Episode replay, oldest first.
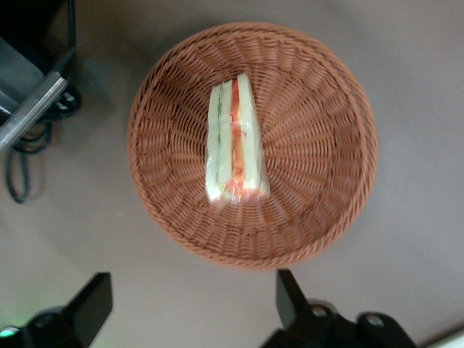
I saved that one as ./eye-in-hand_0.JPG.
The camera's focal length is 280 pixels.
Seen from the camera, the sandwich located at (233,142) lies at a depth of 0.277 metres.
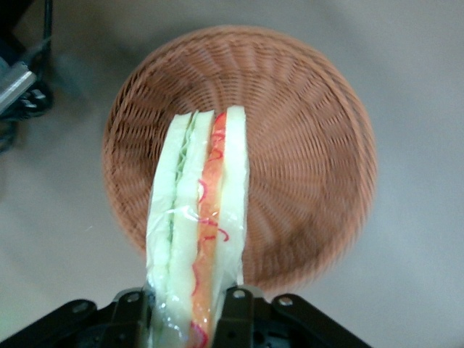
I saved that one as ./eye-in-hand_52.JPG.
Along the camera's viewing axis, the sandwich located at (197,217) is 0.131 metres out.
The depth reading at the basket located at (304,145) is 0.322 metres.
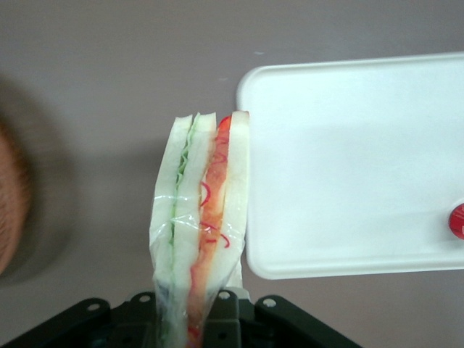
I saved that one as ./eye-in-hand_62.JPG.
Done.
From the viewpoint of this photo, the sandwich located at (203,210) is 0.139 metres away.
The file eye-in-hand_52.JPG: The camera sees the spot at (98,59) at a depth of 0.343 metres.
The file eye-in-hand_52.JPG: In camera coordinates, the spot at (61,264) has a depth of 0.423 metres.
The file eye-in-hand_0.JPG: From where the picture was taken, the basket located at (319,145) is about 0.346 metres away.
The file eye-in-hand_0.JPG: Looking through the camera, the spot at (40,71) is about 0.329 metres away.
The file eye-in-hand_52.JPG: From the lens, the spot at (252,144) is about 0.329 metres away.
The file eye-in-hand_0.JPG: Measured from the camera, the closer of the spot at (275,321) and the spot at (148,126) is the spot at (148,126).
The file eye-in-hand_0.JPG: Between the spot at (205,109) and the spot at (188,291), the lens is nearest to the spot at (205,109).
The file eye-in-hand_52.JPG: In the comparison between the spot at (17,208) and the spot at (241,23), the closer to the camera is the spot at (241,23).
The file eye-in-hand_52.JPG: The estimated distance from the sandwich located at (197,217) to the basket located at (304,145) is 0.222 metres.
